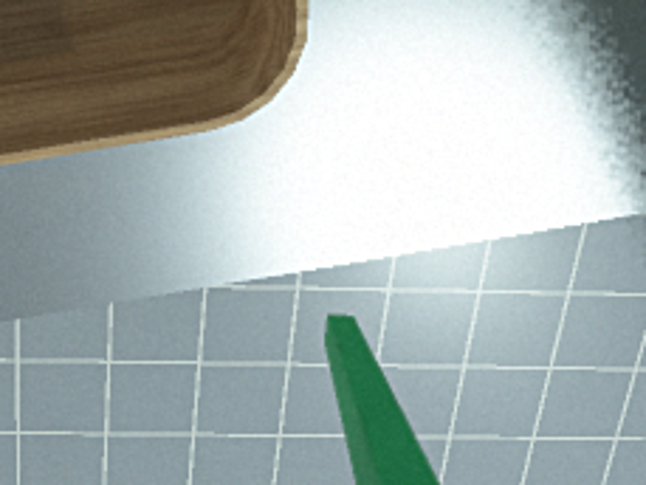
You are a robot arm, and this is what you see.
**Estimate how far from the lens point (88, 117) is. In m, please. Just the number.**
0.258

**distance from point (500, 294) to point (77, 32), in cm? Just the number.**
15.5

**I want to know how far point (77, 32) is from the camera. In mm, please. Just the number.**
295

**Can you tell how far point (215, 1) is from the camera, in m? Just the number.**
0.297

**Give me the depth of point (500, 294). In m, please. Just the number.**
0.365

